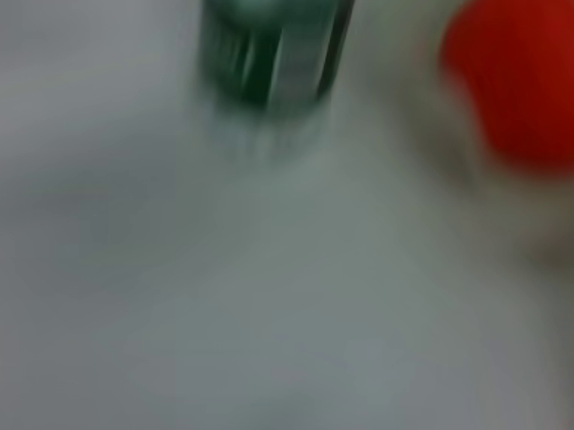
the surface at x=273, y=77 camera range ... 342 millimetres
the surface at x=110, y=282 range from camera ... 359 millimetres
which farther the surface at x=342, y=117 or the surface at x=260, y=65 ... the surface at x=342, y=117
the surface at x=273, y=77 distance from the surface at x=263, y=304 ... 91 millimetres
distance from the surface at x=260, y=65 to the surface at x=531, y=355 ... 159 millimetres
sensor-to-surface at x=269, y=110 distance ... 355 millimetres
